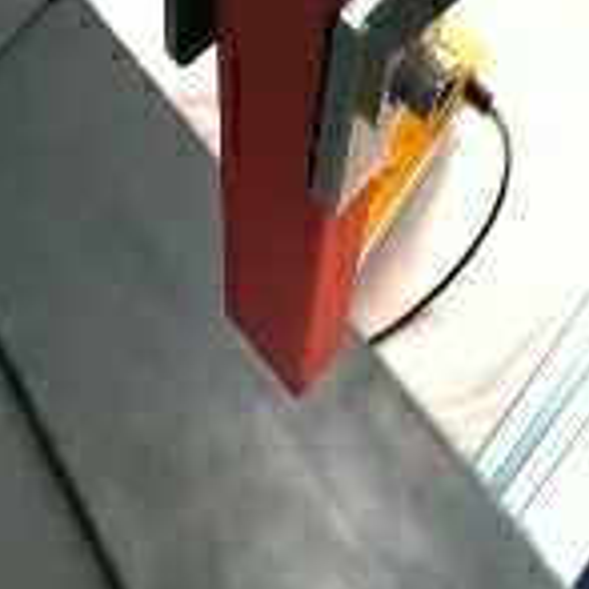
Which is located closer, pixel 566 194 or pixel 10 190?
pixel 10 190

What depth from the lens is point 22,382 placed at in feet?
1.26

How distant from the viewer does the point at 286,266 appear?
182mm

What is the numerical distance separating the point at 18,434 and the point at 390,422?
0.758 ft

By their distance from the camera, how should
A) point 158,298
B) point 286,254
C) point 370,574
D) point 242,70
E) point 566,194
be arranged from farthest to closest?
point 566,194, point 158,298, point 370,574, point 286,254, point 242,70

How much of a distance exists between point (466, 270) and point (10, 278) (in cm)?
34.9

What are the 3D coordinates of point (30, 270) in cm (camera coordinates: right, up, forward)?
(-18.5, 1.2, 42.2)

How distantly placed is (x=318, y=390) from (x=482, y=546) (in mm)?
117

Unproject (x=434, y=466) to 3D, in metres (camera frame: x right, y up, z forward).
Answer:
(0.086, -0.079, 0.407)

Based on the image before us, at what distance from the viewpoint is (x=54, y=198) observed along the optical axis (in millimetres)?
456

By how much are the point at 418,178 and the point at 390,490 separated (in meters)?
0.21

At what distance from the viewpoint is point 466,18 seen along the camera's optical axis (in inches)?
21.49

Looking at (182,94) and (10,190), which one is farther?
(182,94)

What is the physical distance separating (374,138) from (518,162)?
42.1cm

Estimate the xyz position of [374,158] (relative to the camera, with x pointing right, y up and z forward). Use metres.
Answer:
(0.017, 0.021, 0.132)

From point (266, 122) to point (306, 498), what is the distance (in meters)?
0.26

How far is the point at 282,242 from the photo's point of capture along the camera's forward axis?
0.18 meters

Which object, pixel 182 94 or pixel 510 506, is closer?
pixel 510 506

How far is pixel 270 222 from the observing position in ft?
0.58

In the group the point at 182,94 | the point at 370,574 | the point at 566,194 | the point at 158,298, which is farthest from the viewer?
the point at 182,94

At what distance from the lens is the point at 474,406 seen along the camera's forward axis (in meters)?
0.51

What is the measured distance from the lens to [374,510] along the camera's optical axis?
38.5cm

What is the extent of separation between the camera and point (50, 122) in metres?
0.49
